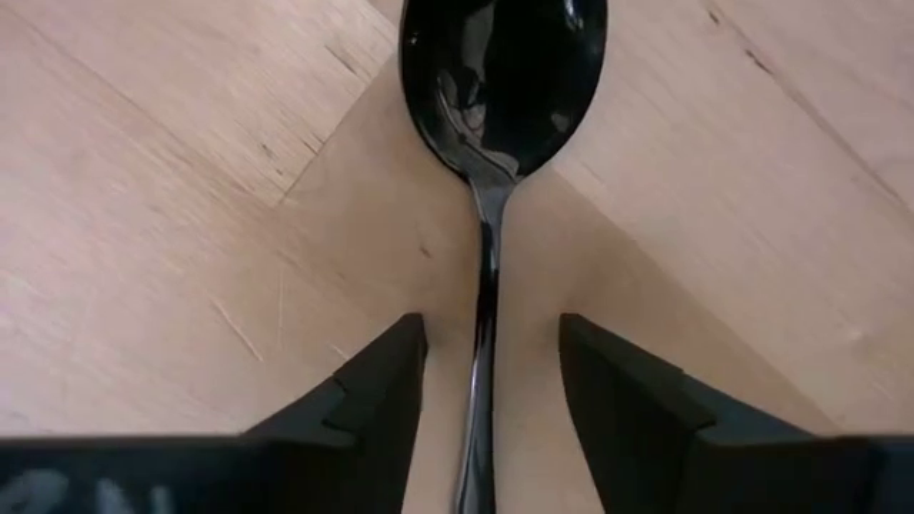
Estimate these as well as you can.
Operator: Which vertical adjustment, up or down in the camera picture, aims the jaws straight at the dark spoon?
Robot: up
